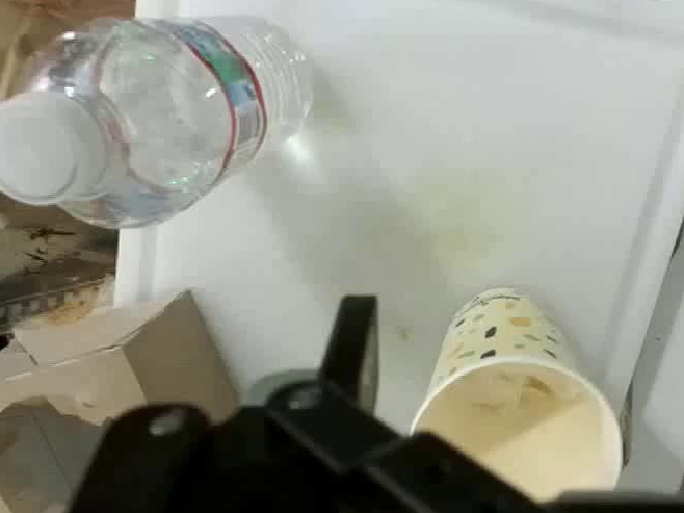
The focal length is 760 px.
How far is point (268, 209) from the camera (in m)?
0.40
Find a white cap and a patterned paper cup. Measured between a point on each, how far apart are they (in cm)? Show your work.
White cap: at (40, 131), depth ≈ 18.9 cm
Patterned paper cup: at (510, 407), depth ≈ 40.4 cm
Difference in the image plane ≈ 17.8 cm
Depth difference = 40.4 - 18.9 = 21.5 cm
Distance = sqrt(difference in the image plane^2 + depth difference^2) = sqrt(17.8^2 + 21.5^2) = 27.9 cm
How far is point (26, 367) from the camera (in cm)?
35.9
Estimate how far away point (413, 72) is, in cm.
37.4
